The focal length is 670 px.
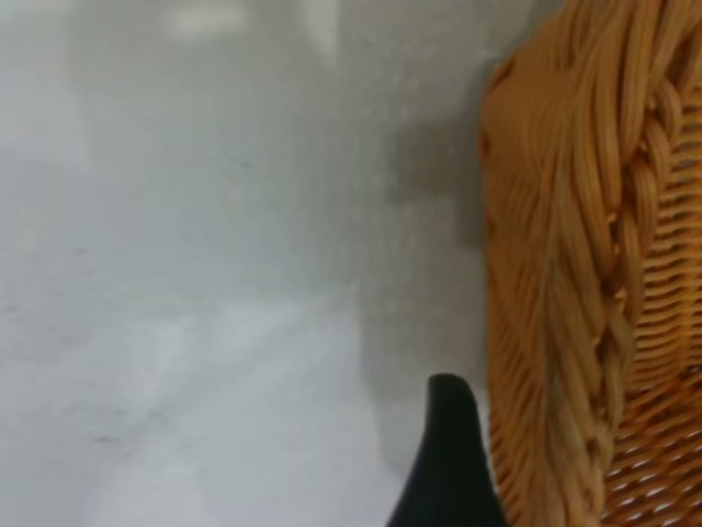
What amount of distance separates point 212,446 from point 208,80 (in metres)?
0.117

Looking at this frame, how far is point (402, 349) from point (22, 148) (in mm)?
128

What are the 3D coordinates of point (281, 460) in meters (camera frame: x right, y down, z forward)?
(-0.027, 0.065, 0.233)

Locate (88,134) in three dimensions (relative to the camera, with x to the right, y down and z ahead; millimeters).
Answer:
(-68, -34, 169)

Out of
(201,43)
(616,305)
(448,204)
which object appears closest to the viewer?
(616,305)

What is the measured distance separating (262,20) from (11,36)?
58 millimetres

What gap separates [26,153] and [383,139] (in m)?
0.093

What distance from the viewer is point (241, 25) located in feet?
0.554

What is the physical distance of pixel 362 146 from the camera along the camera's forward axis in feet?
0.631

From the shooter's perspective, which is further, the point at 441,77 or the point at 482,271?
the point at 482,271

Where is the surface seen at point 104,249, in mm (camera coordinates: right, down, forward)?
(-69, -6, 183)

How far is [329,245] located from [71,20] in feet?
0.292

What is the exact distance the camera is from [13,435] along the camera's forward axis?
0.653 feet

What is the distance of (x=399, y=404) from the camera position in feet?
0.781

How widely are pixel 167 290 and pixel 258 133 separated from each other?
5.2cm

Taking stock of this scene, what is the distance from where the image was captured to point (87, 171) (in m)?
0.173

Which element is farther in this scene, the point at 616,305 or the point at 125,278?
the point at 125,278

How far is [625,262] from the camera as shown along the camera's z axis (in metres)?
0.107

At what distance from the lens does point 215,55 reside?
17.0 centimetres

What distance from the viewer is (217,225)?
190 millimetres

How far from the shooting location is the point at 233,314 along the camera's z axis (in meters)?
0.203

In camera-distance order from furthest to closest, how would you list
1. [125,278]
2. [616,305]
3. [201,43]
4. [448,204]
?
[448,204], [125,278], [201,43], [616,305]

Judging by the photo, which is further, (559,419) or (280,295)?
(280,295)
